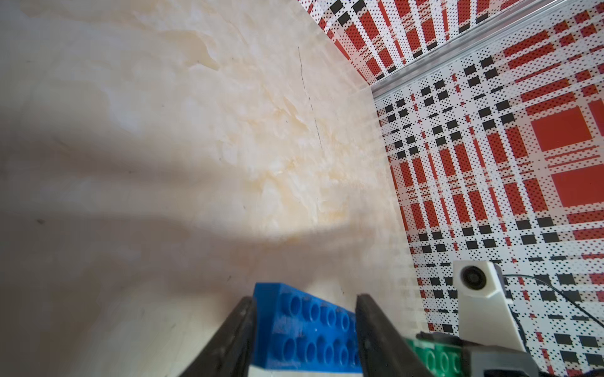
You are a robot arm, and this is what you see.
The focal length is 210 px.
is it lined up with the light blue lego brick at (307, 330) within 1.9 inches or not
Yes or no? Yes
